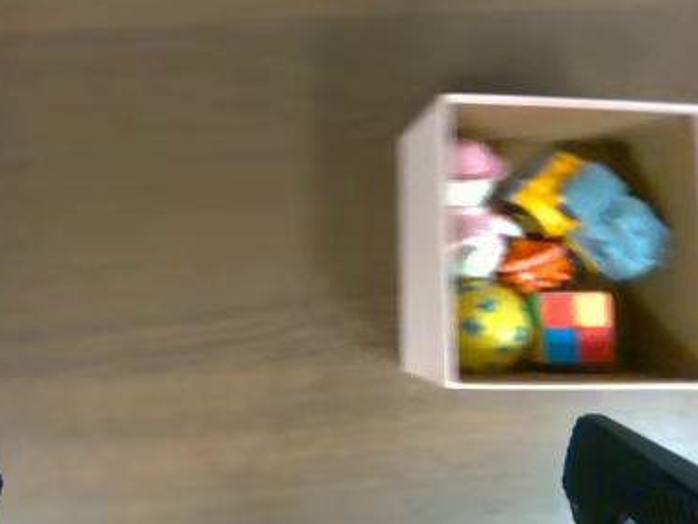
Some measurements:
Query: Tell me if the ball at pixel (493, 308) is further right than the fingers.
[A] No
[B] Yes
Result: B
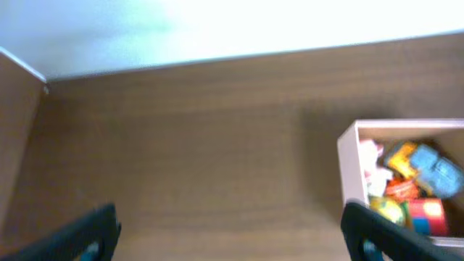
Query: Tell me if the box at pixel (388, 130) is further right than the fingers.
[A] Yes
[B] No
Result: A
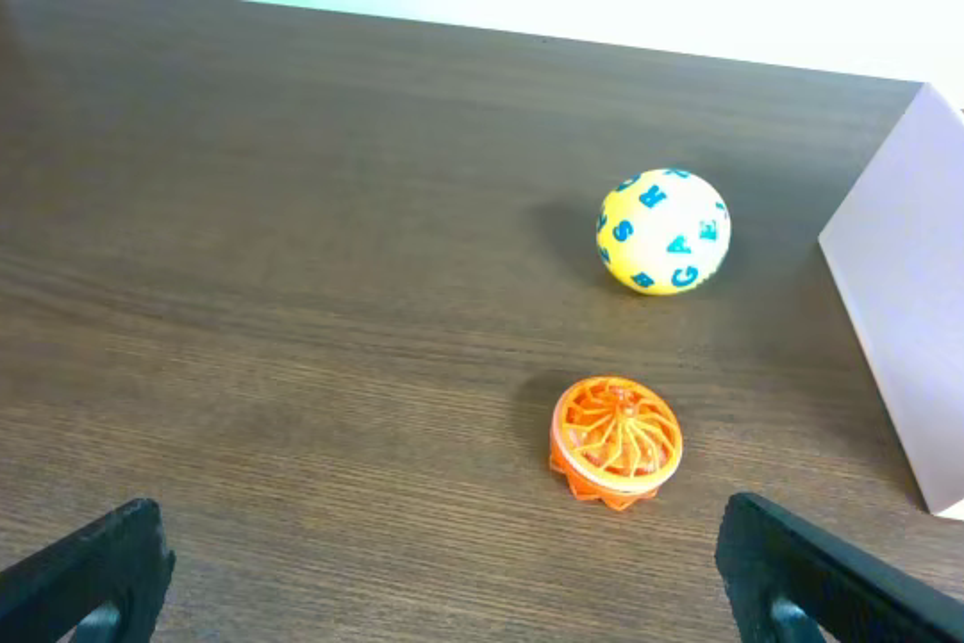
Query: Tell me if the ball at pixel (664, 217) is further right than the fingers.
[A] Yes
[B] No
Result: A
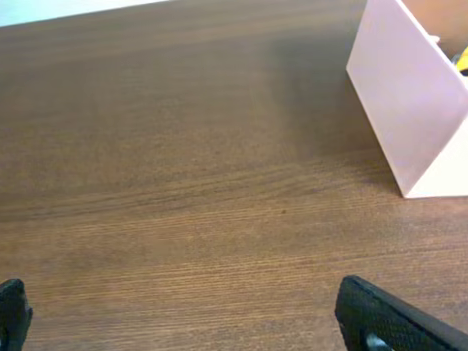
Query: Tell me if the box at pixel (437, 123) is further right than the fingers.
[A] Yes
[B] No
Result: A
